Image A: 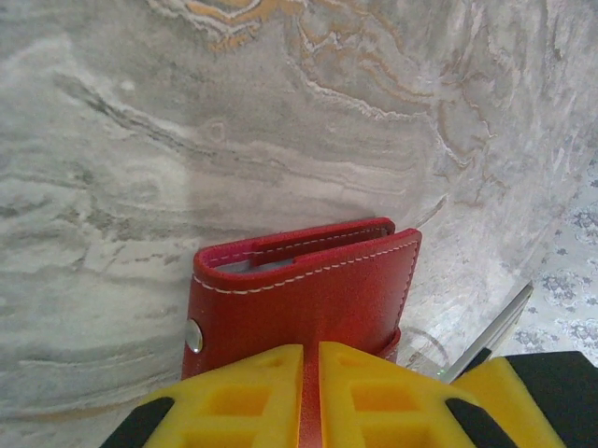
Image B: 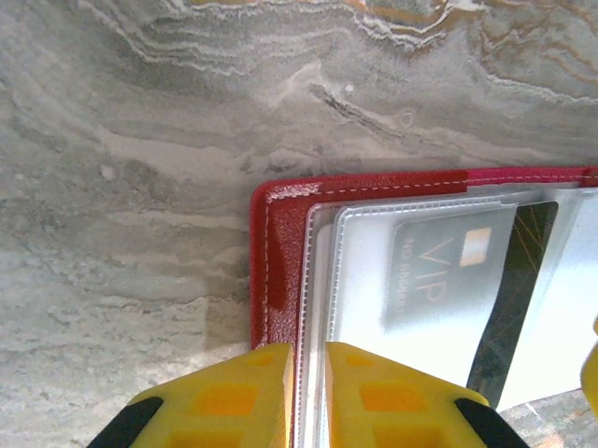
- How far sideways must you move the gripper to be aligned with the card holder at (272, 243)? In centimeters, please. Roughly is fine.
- 1 centimeter left
